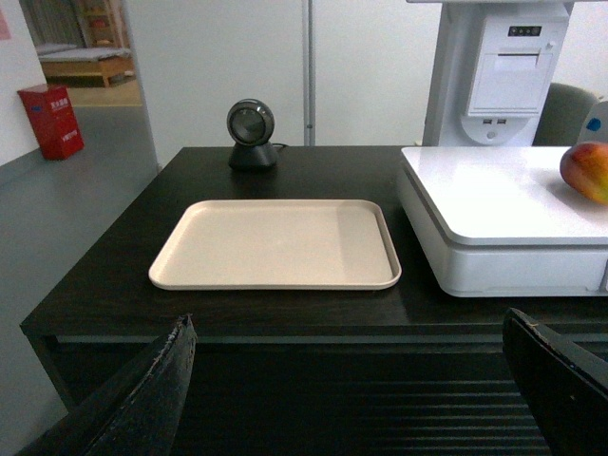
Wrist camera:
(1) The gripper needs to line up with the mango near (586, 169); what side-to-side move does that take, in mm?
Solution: right by 294 mm
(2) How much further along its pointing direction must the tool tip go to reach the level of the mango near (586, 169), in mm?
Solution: 320 mm
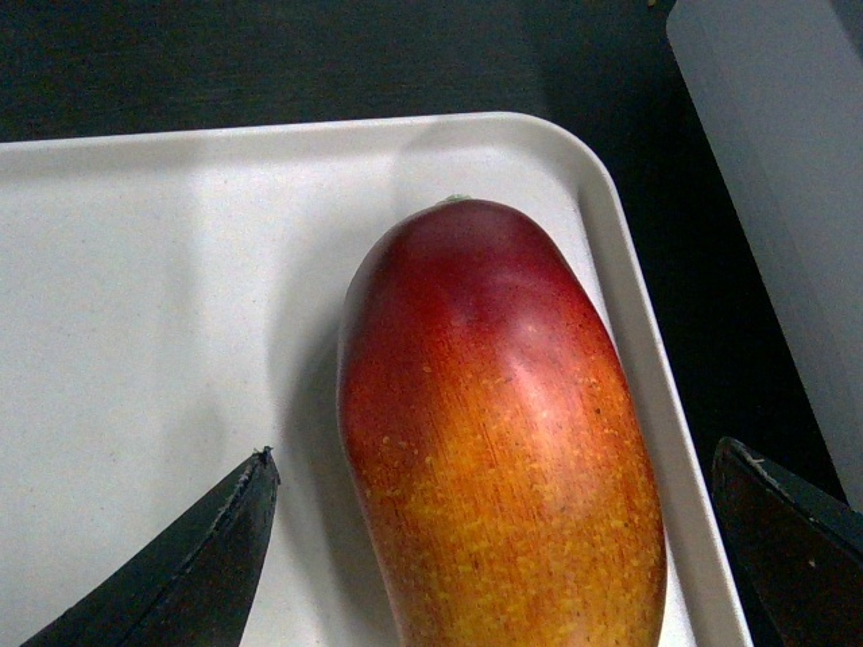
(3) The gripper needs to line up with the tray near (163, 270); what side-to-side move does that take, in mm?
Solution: left by 90 mm
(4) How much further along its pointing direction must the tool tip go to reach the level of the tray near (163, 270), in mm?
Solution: 70 mm
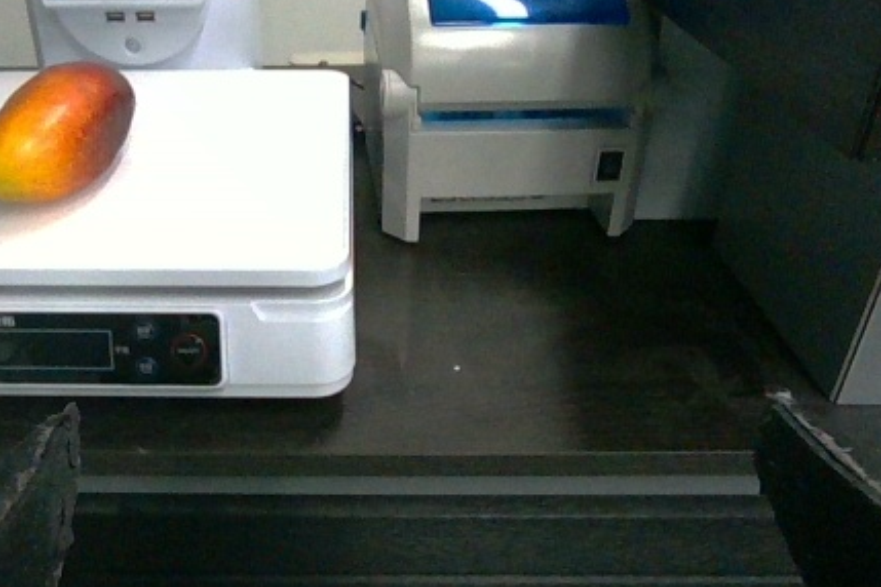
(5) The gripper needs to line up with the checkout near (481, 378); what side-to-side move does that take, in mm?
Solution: right by 66 mm
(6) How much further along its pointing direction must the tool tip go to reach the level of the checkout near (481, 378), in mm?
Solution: 281 mm
